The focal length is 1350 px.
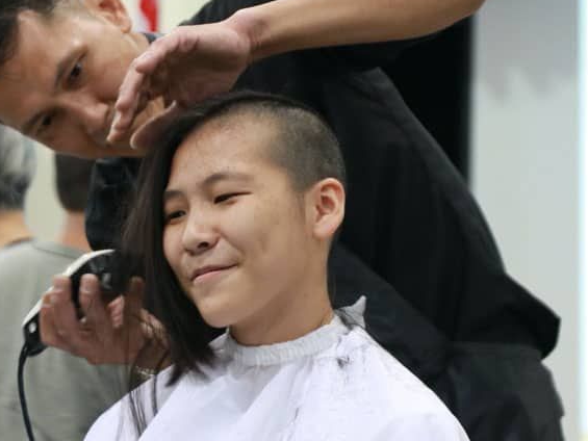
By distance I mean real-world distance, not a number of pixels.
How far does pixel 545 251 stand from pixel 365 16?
3.79 meters

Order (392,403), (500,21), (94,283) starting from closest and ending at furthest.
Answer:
(392,403) → (94,283) → (500,21)

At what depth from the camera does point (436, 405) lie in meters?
1.25

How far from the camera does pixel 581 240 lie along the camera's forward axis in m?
4.95

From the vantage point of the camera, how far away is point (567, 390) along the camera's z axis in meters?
4.89

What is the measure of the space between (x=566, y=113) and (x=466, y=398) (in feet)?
11.9

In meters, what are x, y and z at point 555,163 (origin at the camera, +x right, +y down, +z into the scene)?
(0.98, -0.21, 5.06)

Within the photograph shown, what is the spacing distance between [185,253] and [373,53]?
1.15 feet

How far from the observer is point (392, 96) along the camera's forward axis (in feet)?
5.32

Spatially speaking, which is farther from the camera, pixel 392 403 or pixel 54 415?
pixel 54 415

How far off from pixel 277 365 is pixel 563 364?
3.70 meters

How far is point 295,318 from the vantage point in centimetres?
134

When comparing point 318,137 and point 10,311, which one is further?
point 10,311

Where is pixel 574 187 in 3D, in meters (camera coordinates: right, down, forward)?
(1.04, -0.12, 4.99)

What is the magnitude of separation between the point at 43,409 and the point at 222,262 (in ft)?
2.47

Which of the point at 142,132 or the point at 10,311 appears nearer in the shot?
the point at 142,132

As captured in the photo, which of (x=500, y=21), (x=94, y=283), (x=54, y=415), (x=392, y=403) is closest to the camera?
(x=392, y=403)

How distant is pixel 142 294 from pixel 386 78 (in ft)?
1.40

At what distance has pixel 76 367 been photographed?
6.43ft

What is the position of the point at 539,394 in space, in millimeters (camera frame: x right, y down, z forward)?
(291, 206, 1599)

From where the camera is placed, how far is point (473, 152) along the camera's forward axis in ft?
17.5

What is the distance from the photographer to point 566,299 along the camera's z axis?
498 cm

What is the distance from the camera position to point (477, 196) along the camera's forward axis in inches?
206
